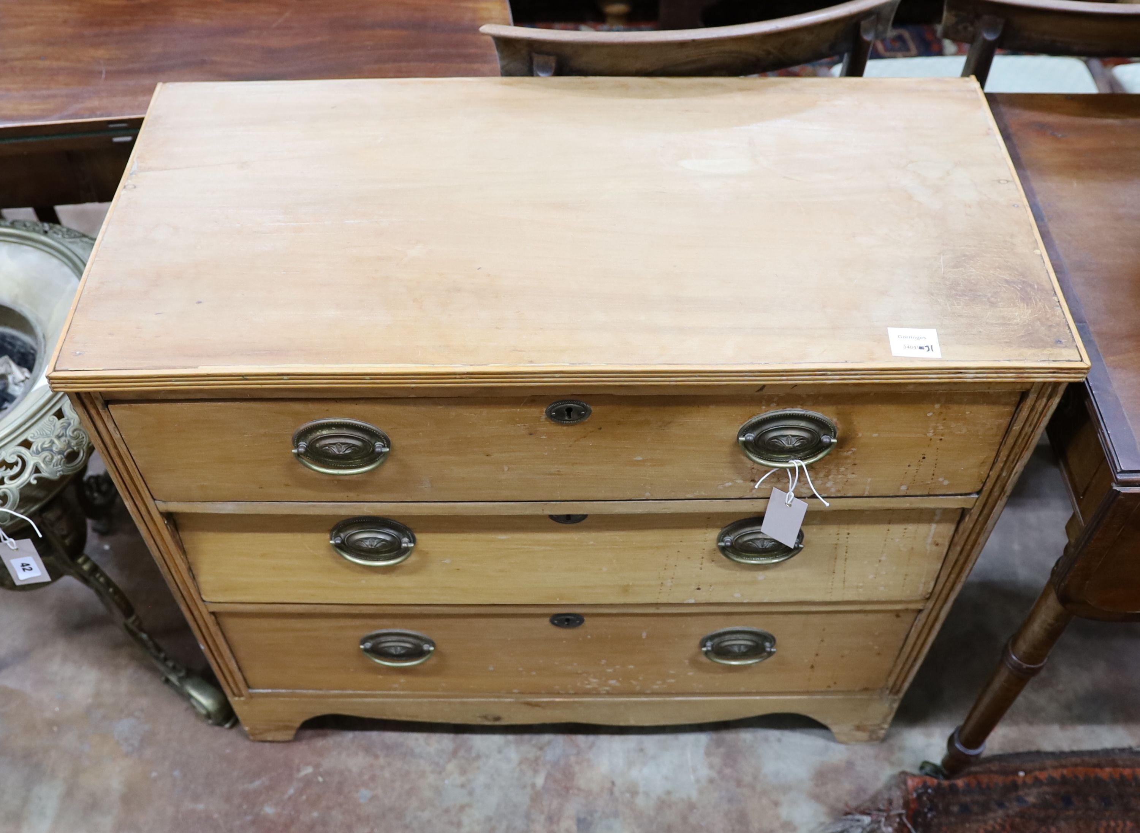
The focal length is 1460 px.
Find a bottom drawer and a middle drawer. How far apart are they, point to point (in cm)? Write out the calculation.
Bottom drawer: pixel (571, 653), depth ≈ 171.2 cm
Middle drawer: pixel (562, 560), depth ≈ 155.8 cm
Difference in the image plane ≈ 12.4 cm
Depth difference = 171.2 - 155.8 = 15.4 cm
Straight-line distance = √(difference in the image plane² + depth difference²) = √(12.4² + 15.4²) = 19.8 cm
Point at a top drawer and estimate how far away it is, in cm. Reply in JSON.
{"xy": [562, 452], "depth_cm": 141.0}
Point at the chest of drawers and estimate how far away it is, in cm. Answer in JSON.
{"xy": [569, 390], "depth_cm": 134.1}
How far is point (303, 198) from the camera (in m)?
1.442
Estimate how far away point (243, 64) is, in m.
1.715
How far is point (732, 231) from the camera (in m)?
1.416
